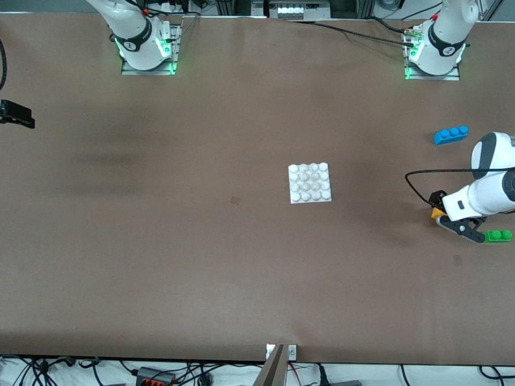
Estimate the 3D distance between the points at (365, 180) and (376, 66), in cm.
44.8
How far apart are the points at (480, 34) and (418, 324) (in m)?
1.09
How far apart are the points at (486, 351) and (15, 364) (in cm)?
129.9
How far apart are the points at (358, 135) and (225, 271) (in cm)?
62.2
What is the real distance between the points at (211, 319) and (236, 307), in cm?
7.7
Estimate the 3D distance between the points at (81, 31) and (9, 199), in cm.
67.1
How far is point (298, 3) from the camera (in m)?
2.23
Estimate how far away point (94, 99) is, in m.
1.23
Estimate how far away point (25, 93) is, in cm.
124.0
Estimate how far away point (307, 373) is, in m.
0.95
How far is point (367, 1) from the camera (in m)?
2.07
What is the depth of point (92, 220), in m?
1.09
